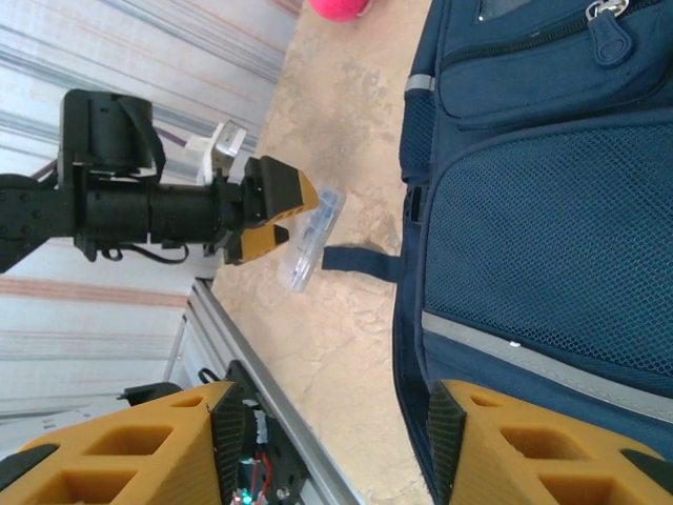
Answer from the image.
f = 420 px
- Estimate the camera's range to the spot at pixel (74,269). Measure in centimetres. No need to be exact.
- 62 centimetres
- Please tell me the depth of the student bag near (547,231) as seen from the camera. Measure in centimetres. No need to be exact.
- 18 centimetres
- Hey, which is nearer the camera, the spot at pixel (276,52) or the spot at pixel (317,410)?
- the spot at pixel (317,410)
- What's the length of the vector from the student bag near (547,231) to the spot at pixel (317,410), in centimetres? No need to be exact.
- 31 centimetres
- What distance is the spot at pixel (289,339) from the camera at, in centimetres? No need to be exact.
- 48 centimetres
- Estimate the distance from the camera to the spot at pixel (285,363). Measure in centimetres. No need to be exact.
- 48 centimetres
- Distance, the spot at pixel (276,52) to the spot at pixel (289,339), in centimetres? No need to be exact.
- 45 centimetres
